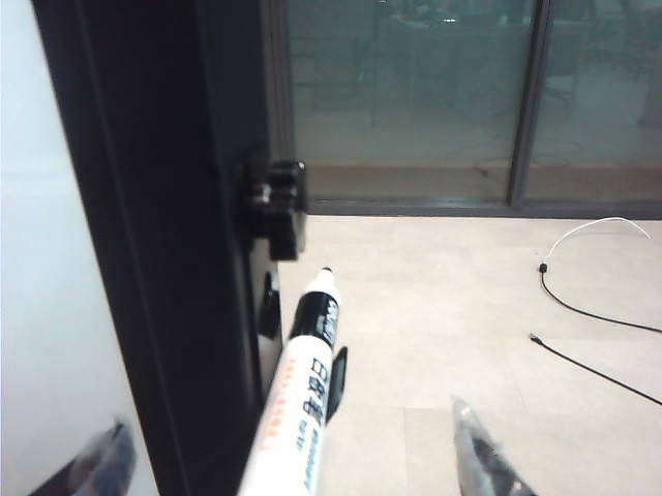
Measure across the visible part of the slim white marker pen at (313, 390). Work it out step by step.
Physical size ≈ 1.8 cm
Edge pixels: (274, 379), (338, 398)
Size in pixels = √((338 − 274)² + (398 − 379)²) = 67 px
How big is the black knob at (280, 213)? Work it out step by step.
Physical size ≈ 2.1 cm
Edge pixels: (280, 161), (280, 259)
Size in pixels = 259 − 161 = 98 px
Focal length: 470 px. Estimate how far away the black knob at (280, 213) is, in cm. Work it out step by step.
Depth = focal length × physical size / size in pixels = 470 × 2.1 / 98 = 10.1 cm
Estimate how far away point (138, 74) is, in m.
0.076
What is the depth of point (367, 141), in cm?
200.4
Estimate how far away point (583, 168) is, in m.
2.018
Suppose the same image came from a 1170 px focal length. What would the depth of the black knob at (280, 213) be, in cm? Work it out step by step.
Depth = focal length × physical size / size in pixels = 1170 × 2.1 / 98 = 25.1 cm
